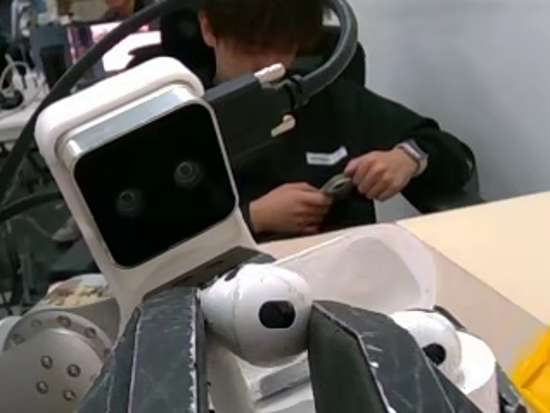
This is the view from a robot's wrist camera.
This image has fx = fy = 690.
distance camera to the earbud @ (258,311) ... 9.5 centimeters.
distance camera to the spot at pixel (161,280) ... 19.5 centimeters.
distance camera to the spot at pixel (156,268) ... 19.3 centimeters.
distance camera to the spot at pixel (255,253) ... 21.1 centimeters.
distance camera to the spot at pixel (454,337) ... 14.2 centimeters.
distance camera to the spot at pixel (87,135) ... 17.4 centimeters.
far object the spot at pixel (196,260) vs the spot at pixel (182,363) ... The spot at pixel (196,260).
